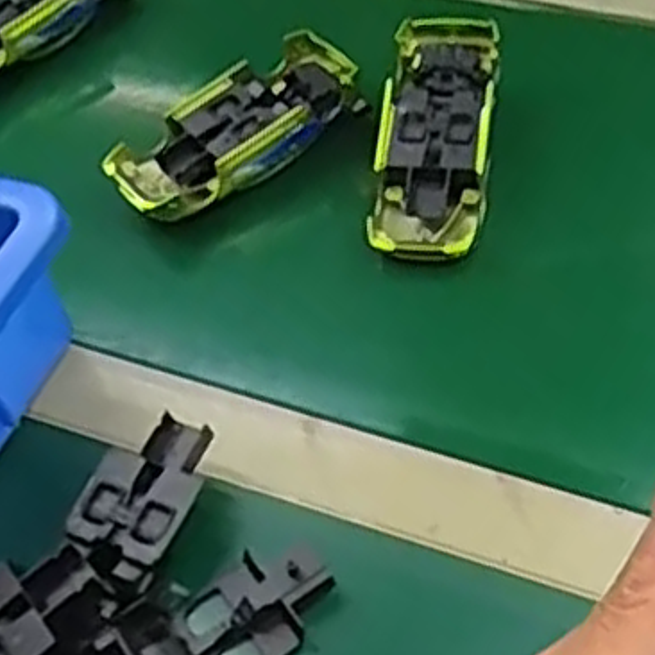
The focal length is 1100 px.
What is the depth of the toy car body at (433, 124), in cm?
54.4
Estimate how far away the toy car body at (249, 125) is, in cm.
56.6
